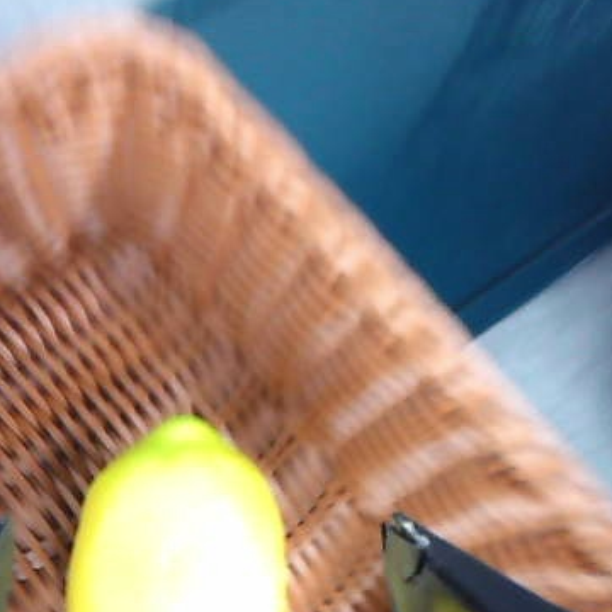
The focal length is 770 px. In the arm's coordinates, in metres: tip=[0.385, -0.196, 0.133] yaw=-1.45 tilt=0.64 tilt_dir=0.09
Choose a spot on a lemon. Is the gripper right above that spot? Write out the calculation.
Lemon: pixel (179, 560)
Spot straight below the gripper: (202, 583)
Gap right in the image ≈ -0.005 m
Gap up in the image ≈ 0.006 m
Image right, in the arm's axes = (cos(yaw), sin(yaw)) = (cos(-1.45), sin(-1.45)) = (0.121, -0.993)
Image up, in the arm's axes = (-sin(yaw), cos(yaw)) = (0.993, 0.121)
Move = gap right × image right + gap up × image up = -0.005 × (0.121, -0.993) + 0.006 × (0.993, 0.121) = (0.005, 0.006) m
Goal = tip + move = (0.385, -0.196) + (0.005, 0.006) = (0.390, -0.190) m
Distance to move = √(0.005² + 0.006²) = 0.008 m
Lined up (within 0.02 m)? 0.008 < 0.02, so yes
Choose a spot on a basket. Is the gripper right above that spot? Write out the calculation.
Basket: pixel (89, 249)
Spot straight below the gripper: (202, 583)
Gap right in the image ≈ -0.036 m
Gap up in the image ≈ 0.111 m
Image right, in the arm's axes = (cos(yaw), sin(yaw)) = (cos(-1.45), sin(-1.45)) = (0.121, -0.993)
Image up, in the arm's axes = (-sin(yaw), cos(yaw)) = (0.993, 0.121)
Move = gap right × image right + gap up × image up = -0.036 × (0.121, -0.993) + 0.111 × (0.993, 0.121) = (0.106, 0.049) m
Goal = tip + move = (0.385, -0.196) + (0.106, 0.049) = (0.491, -0.147) m
Distance to move = √(0.106² + 0.049²) = 0.117 m
Lined up (within 0.02 m)? 0.117 ≥ 0.02, so no
